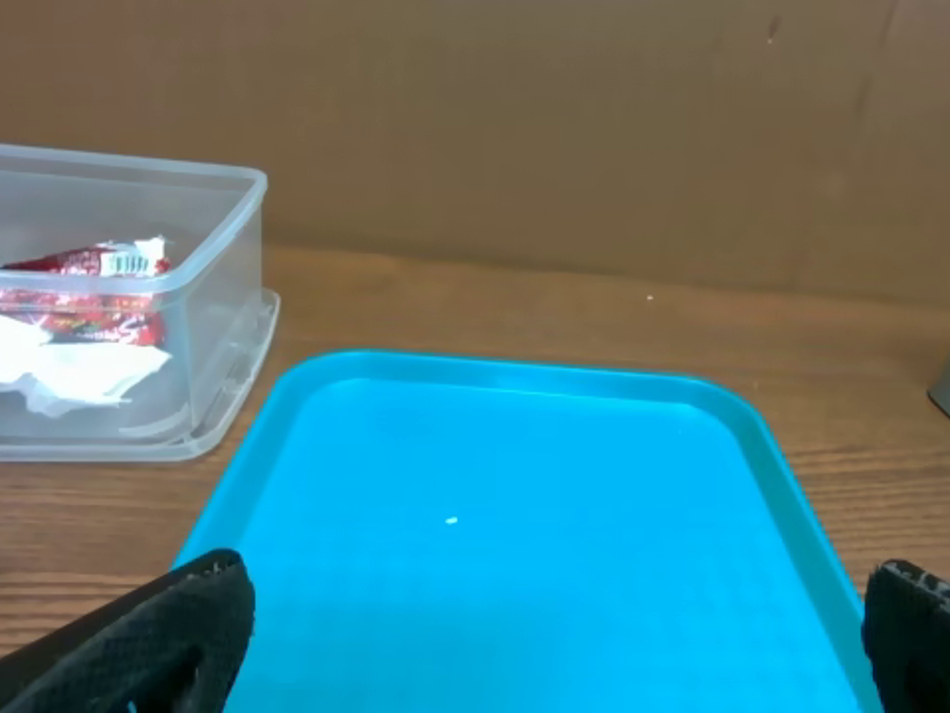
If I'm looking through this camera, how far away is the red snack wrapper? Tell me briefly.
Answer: The camera is 29.4 cm from the red snack wrapper.
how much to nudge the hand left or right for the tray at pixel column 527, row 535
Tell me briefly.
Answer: Roughly 1.7 cm to the left.
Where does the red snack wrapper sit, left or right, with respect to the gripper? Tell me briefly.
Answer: Left, no doubt.
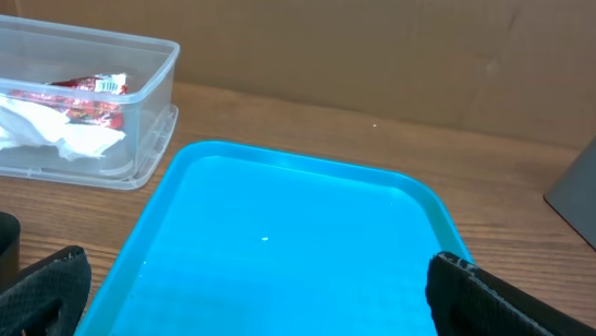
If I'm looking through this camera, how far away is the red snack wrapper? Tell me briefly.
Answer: The camera is 32.0 cm from the red snack wrapper.
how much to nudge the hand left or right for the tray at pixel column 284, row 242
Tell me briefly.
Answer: Roughly 2.2 cm to the right.
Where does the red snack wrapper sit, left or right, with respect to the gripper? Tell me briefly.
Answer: Left, no doubt.
